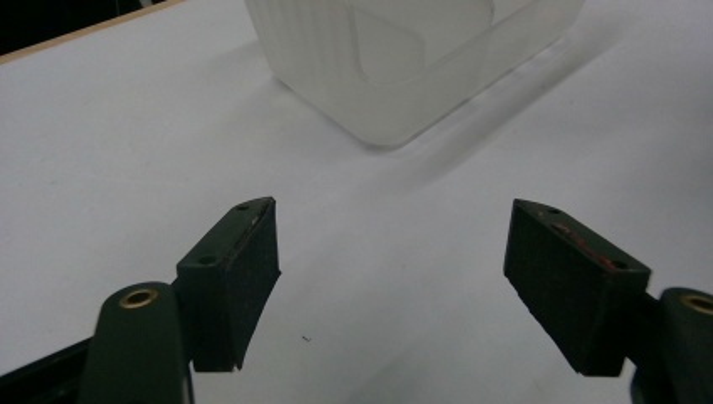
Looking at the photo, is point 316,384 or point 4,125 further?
point 4,125

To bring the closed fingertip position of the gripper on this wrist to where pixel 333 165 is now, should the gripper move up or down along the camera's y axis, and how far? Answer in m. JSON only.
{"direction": "up", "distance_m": 0.029}

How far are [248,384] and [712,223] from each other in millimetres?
230

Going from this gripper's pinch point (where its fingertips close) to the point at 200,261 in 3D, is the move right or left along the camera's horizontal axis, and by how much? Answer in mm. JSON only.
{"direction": "left", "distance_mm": 40}

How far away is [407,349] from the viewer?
0.494ft

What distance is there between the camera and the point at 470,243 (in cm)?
17.9

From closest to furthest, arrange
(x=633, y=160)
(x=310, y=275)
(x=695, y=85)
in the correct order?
1. (x=310, y=275)
2. (x=633, y=160)
3. (x=695, y=85)

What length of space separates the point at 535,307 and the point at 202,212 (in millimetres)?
170

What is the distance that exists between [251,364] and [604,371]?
0.412 feet

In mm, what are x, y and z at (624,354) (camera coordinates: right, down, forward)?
(53, 30, 71)

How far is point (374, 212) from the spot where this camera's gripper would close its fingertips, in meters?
0.08

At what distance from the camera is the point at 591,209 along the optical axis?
187mm

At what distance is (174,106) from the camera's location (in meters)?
0.26

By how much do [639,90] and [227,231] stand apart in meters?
0.28

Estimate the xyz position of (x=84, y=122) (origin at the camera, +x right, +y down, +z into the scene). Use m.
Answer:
(-0.190, -0.056, 0.253)

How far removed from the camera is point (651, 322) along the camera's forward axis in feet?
0.21

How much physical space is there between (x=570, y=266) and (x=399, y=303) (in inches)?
3.74

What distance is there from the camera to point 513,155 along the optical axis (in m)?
0.21

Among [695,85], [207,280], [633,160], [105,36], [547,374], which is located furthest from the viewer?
[105,36]

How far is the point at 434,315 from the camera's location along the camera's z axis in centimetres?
15.8

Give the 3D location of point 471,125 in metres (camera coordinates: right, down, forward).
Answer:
(0.073, -0.049, 0.230)

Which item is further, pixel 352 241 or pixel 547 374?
pixel 352 241

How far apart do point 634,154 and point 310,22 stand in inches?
7.71

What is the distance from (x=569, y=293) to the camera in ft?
0.25

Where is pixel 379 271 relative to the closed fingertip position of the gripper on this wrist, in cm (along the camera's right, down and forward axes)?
(0.1, 2.5, 5.9)

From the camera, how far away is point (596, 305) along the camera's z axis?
0.07 metres

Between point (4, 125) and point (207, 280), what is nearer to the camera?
point (207, 280)
